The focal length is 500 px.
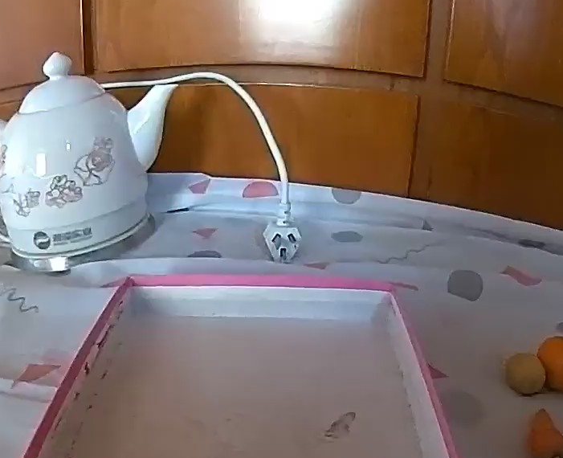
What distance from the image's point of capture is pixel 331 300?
329 millimetres

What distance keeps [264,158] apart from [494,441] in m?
0.392

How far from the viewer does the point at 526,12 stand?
0.436 meters

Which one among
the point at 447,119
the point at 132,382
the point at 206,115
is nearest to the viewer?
the point at 132,382

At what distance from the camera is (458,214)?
0.506 m

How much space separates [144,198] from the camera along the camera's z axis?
0.474 metres

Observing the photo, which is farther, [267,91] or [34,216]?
[267,91]

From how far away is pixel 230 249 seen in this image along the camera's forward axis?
442mm

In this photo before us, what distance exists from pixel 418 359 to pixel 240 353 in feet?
0.354

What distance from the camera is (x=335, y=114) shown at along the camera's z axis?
0.518 metres

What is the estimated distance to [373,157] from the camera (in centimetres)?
52.8

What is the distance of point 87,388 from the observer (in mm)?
244

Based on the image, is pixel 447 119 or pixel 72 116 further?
pixel 447 119

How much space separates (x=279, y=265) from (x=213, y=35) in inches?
11.15

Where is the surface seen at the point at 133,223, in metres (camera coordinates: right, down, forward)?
(-0.140, -0.010, 0.459)

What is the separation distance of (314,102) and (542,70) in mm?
246

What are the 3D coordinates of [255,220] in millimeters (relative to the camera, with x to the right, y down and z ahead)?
(-26, -9, 506)

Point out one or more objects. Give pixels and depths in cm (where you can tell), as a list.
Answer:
- white floral kettle [67, 176]: 39.4 cm
- shallow pink-edged tray [457, 457]
